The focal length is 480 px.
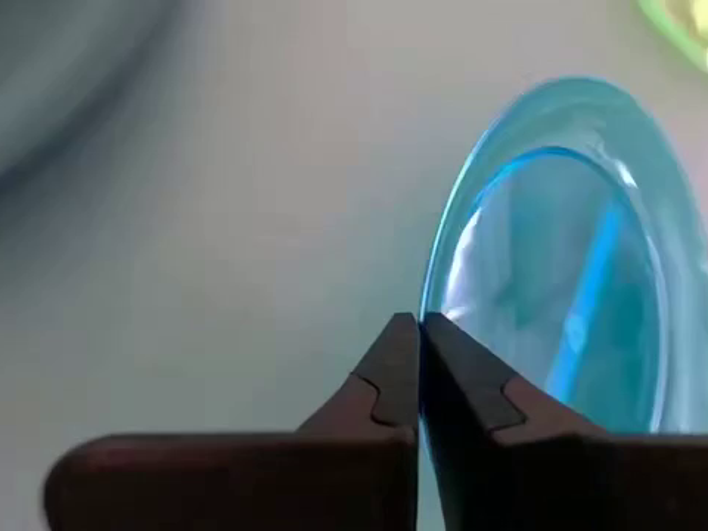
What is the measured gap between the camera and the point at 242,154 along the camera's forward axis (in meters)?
0.145

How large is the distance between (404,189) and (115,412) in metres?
0.106

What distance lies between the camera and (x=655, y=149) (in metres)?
0.192

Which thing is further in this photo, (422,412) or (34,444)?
(34,444)

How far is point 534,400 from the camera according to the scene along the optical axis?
6.7cm

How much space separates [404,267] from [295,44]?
80mm

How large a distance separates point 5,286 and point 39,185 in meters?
0.028

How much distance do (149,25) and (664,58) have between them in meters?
0.204

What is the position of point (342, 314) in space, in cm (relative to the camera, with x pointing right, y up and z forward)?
(-0.3, -1.5, 14.7)

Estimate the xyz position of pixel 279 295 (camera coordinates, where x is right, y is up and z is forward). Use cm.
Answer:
(-2.2, -0.9, 14.2)

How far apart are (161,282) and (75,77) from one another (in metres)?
0.061

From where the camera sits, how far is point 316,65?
0.515ft

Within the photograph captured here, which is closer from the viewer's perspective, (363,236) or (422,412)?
(422,412)

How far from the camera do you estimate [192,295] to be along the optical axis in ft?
0.445

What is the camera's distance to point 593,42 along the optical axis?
192 millimetres

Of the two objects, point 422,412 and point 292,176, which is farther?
point 292,176

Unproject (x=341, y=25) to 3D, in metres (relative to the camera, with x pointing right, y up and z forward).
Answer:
(-0.004, 0.080, 0.162)

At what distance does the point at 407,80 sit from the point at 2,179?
0.123 metres

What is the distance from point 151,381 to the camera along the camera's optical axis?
0.424 feet

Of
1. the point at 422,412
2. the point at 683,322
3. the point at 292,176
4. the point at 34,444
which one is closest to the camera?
the point at 422,412

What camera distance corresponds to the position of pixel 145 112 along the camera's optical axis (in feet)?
0.457

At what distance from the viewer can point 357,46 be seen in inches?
6.38

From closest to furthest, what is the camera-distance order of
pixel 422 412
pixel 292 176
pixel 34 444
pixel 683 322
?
1. pixel 422 412
2. pixel 34 444
3. pixel 292 176
4. pixel 683 322
